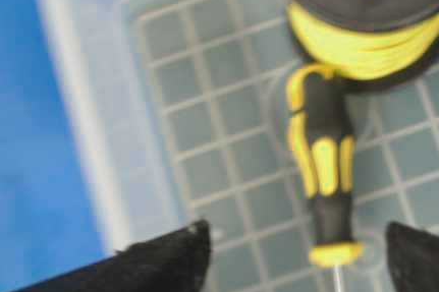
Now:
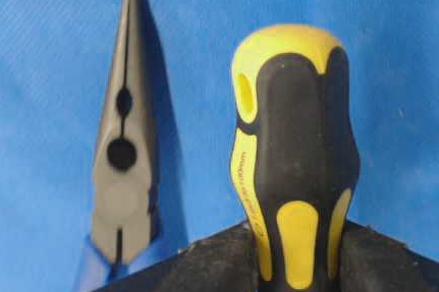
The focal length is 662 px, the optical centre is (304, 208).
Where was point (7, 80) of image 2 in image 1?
out of view
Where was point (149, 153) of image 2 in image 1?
out of view
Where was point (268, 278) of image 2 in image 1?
moved
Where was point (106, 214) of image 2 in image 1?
out of view
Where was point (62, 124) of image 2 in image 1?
out of view
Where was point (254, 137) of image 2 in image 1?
moved
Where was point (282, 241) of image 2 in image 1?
moved
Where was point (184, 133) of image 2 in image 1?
out of view
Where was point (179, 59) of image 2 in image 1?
out of view
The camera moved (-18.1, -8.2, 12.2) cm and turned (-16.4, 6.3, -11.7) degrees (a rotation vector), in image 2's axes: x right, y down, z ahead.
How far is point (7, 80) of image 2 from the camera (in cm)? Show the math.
In image 1: out of view, so can't triangulate
Estimated depth ≈ 19.6 cm
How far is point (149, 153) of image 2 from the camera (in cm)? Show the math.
In image 1: out of view, so can't triangulate
Estimated depth ≈ 18.9 cm
